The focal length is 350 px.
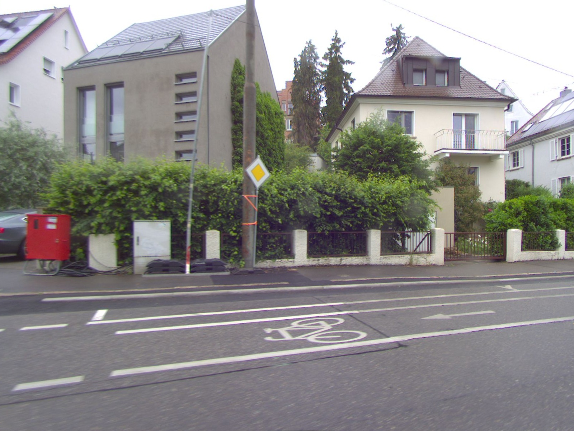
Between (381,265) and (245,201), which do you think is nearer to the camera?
(245,201)

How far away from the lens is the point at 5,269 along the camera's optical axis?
8584 millimetres

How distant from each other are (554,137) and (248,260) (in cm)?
2942

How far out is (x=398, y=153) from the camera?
14.0m

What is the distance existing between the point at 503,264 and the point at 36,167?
16.7 m

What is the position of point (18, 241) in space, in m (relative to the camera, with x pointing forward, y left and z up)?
(9.90, 7.15, -0.66)

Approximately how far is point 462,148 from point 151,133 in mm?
15946

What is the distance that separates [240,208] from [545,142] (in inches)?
1161

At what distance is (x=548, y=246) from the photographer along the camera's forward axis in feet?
43.2

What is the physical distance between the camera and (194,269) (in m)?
8.40

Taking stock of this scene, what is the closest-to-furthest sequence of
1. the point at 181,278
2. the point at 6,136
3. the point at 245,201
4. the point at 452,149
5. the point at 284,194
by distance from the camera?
the point at 181,278 < the point at 245,201 < the point at 284,194 < the point at 6,136 < the point at 452,149

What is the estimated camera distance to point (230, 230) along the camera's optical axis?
963cm

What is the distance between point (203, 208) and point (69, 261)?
3.51 metres

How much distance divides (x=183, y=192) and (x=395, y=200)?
6.20 meters

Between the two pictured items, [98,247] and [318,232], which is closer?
[98,247]

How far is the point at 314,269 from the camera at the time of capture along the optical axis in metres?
9.97

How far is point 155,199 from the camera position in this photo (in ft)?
29.2

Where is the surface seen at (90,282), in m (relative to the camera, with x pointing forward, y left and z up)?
(8.40, 4.49, -1.47)

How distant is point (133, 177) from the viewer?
28.6 ft

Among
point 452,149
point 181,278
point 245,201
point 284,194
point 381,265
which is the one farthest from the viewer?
point 452,149

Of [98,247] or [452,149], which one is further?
[452,149]

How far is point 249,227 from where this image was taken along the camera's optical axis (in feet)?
30.2

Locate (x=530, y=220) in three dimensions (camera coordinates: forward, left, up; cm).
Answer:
(1337, -961, -18)
